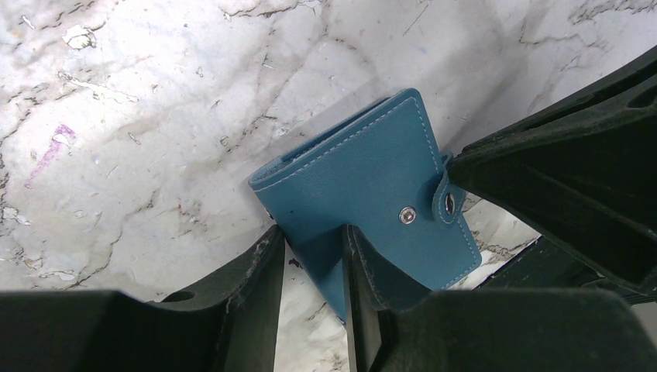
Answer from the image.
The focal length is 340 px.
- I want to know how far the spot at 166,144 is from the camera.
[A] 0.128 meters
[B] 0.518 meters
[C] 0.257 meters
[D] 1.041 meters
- A
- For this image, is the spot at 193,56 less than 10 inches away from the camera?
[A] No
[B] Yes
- B
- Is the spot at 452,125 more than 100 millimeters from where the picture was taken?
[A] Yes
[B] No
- A
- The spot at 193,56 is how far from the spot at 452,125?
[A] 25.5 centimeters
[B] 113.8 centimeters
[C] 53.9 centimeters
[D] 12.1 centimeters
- D
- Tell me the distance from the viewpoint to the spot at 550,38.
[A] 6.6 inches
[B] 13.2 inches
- A
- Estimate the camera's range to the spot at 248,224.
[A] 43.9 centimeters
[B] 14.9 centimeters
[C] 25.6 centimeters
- B
